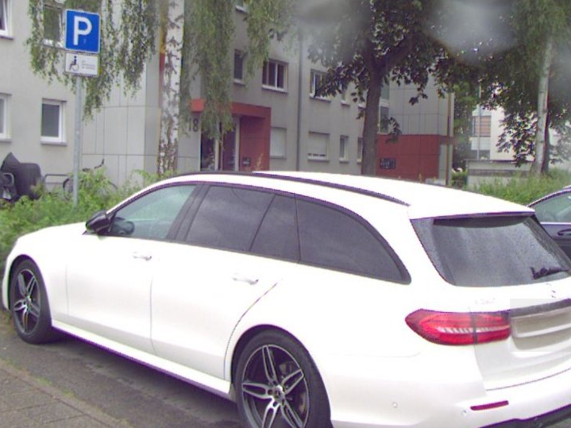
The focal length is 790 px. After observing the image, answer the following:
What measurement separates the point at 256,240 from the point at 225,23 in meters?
11.4

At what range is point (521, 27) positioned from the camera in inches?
966

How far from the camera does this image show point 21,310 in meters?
6.50

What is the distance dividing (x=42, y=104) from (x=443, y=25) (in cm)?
1242

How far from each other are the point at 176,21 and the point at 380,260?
9626 millimetres

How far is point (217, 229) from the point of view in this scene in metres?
4.80

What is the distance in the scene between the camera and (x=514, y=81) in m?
37.2

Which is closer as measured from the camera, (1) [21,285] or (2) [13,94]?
(1) [21,285]

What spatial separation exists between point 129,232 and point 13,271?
1743 mm

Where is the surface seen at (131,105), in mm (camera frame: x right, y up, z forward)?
(-4328, 2936, 21703)

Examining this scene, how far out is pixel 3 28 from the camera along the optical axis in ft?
66.3

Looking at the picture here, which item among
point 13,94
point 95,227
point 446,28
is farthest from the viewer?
point 446,28

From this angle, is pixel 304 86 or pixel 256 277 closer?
pixel 256 277

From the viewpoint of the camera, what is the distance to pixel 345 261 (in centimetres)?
418

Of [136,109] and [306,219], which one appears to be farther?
[136,109]

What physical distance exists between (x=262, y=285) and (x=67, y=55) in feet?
16.0

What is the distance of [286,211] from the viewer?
4488 mm

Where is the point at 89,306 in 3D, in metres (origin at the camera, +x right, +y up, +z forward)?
(-1.44, -0.64, 5.69)

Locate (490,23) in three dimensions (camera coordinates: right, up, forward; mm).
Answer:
(6054, 5468, 23839)

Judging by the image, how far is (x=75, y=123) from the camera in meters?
22.4

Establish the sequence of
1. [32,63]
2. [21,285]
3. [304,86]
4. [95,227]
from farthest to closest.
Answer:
[304,86] → [32,63] → [21,285] → [95,227]

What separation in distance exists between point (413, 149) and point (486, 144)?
26893 mm

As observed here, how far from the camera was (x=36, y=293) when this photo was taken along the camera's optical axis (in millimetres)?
6266
